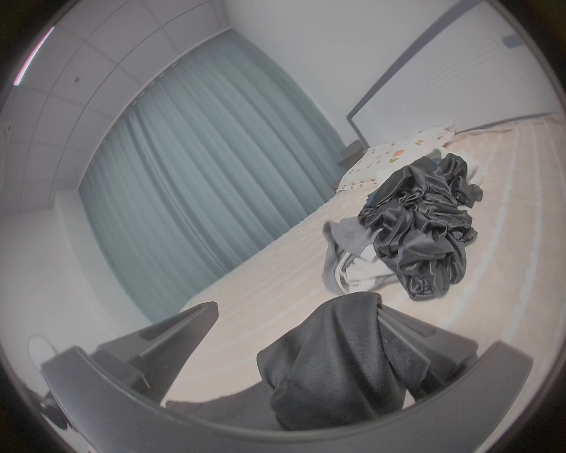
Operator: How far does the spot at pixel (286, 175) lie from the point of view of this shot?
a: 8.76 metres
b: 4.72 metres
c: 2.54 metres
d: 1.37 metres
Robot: d
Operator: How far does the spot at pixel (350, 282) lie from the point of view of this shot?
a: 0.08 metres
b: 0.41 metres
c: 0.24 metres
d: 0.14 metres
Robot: c
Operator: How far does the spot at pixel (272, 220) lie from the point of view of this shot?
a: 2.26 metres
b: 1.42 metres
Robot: b
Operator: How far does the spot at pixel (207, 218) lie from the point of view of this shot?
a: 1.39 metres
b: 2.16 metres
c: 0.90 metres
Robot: a
